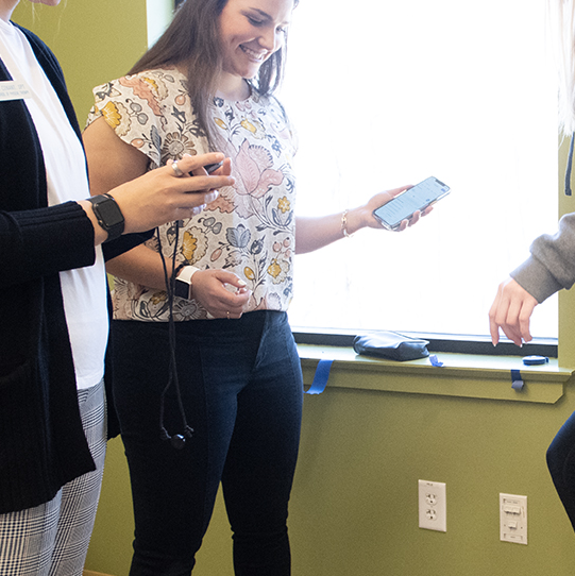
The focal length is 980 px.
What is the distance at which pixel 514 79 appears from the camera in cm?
219

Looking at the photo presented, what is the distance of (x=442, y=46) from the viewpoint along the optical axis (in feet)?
7.47

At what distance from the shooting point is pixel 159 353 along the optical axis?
1.72 meters

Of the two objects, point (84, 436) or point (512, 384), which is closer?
point (84, 436)

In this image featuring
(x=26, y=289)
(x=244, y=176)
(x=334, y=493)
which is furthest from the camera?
(x=334, y=493)

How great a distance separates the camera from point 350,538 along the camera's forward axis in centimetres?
232

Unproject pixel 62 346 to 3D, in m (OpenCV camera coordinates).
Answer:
(-0.25, 0.07, 1.12)

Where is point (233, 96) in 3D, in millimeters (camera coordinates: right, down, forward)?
(-103, -368, 1888)

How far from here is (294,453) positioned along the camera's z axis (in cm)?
197

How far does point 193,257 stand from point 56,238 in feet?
2.37

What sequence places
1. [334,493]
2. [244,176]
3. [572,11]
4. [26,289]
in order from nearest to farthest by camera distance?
[26,289] → [572,11] → [244,176] → [334,493]

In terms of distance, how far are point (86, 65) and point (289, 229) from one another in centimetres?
107

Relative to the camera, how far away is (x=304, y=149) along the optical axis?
2487 mm

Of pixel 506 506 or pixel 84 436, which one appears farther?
pixel 506 506

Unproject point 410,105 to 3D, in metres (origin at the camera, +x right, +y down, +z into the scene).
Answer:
(0.30, -0.43, 2.33)

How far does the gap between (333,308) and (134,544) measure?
92cm

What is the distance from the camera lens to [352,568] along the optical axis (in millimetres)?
2319

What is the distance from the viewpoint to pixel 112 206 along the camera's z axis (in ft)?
3.61

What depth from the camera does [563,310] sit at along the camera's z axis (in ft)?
6.58

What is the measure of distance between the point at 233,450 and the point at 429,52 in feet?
3.43

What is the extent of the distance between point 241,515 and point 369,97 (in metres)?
1.06

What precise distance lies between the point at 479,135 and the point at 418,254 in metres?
0.32

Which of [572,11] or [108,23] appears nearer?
[572,11]
